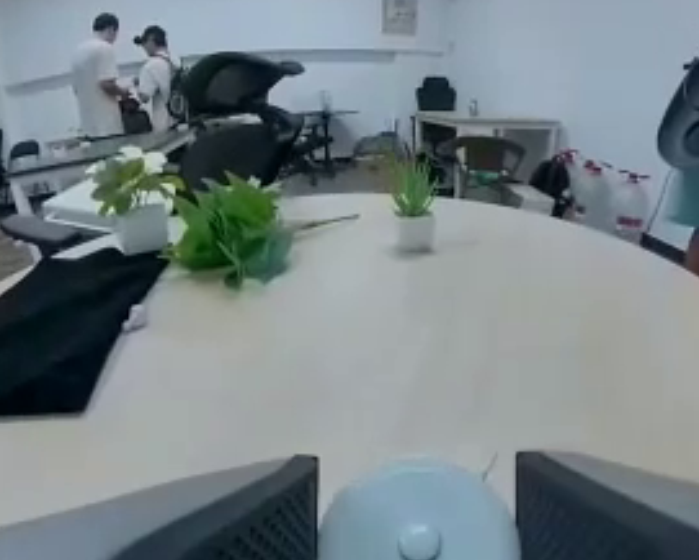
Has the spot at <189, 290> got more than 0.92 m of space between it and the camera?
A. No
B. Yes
A
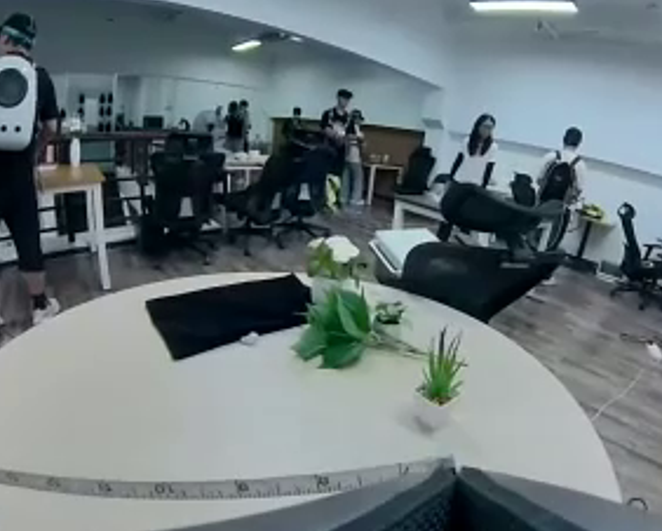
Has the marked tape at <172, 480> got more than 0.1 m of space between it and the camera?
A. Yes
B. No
A
